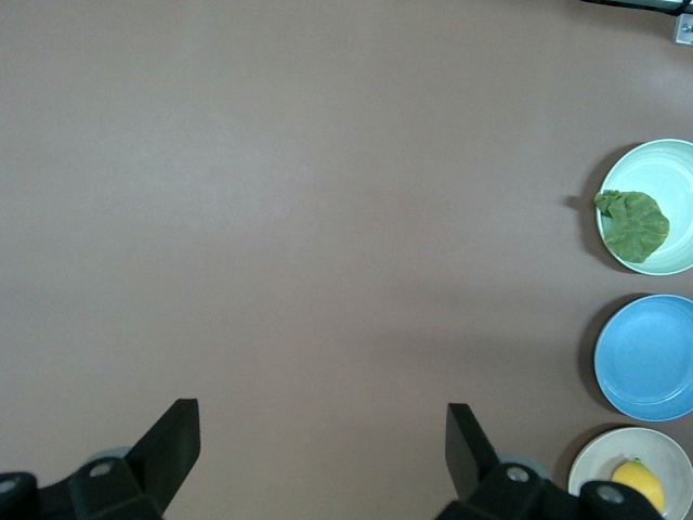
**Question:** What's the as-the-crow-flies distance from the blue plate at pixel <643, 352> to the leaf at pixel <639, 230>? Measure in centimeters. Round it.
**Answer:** 19 centimeters

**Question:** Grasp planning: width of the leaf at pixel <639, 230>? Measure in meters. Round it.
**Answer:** 0.09 meters

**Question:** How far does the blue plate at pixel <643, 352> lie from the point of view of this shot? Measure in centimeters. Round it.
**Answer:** 64 centimeters

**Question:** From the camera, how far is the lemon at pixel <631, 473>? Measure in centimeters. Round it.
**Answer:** 64 centimeters

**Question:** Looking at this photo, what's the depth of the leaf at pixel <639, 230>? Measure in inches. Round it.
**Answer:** 24 inches

